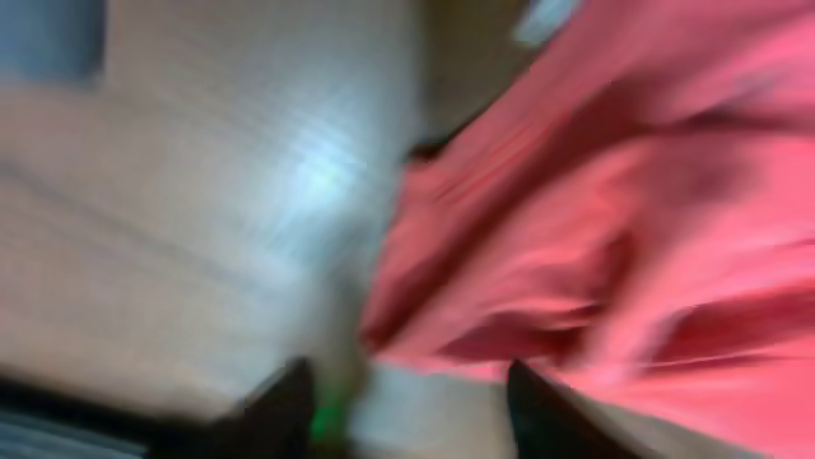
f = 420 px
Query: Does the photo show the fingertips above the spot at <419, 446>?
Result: Yes.
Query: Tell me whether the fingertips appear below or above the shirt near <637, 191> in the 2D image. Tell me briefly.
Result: The fingertips appear below the shirt near <637, 191> in the 2D image.
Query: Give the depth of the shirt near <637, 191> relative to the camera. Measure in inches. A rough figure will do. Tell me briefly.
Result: The shirt near <637, 191> sits 6 inches from the camera.
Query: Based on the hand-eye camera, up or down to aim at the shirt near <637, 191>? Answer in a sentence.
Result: For the jaws to point directly at the shirt near <637, 191>, the camera frame direction is up.
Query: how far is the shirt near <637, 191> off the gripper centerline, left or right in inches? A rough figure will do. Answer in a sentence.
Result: Measured sideways from the fingers, the position of the shirt near <637, 191> is 4 inches to the right.
